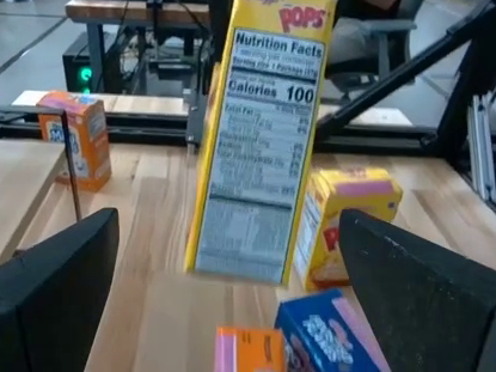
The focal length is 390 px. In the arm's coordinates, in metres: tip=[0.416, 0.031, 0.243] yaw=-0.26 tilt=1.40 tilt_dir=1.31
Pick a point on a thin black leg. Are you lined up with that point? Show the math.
Thin black leg: pixel (71, 169)
Where the gripper would land, going straight down: below the picture
Offset right in the picture ~ -0.127 m
Offset up in the picture ~ 0.220 m
Picture right, in the arm's axes = (cos(yaw), sin(yaw)) = (cos(-0.26), sin(-0.26)) = (0.966, -0.257)
Picture up, in the arm's axes = (-sin(yaw), cos(yaw)) = (0.257, 0.966)
Move = offset right * picture right + offset up * picture up = -0.127 * (0.966, -0.257) + 0.220 * (0.257, 0.966) = (-0.066, 0.245) m
New position = tip + move = (0.416, 0.031) + (-0.066, 0.245) = (0.350, 0.276) m
Length of the move = sqrt((-0.066)**2 + 0.245**2) = 0.254 m
Lined up (within 0.02 m)? 0.254 >= 0.02, so no
